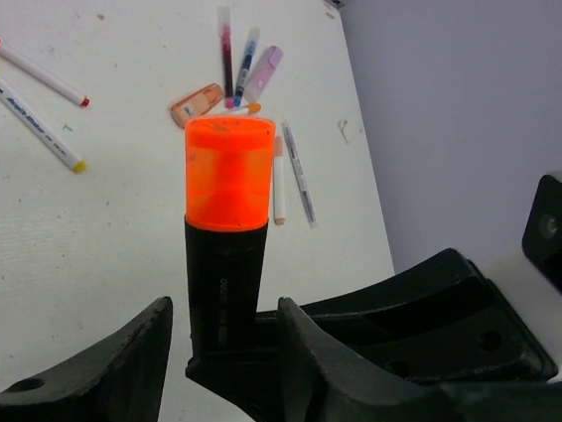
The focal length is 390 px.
What gripper opening do I need for the orange cap, in inches? Return JSON. -> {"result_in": 1.0}
Estimate how far the pink pen near [267, 65] lies from the orange cap near [229, 148] in the physical scene. [inches] Return JSON. -> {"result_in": 18.9}
Along the viewing direction, how far away is the orange cap, in inches? Return JSON. -> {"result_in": 4.1}
